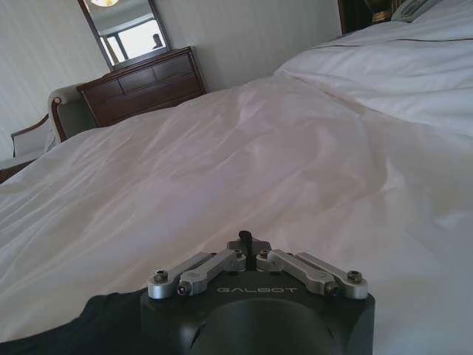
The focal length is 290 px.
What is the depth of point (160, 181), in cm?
51.0
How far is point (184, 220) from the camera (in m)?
0.395
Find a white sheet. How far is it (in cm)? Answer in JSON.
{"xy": [349, 184], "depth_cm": 34.8}
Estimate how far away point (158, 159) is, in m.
0.660
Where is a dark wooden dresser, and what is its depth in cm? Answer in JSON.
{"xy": [165, 80], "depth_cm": 264.0}
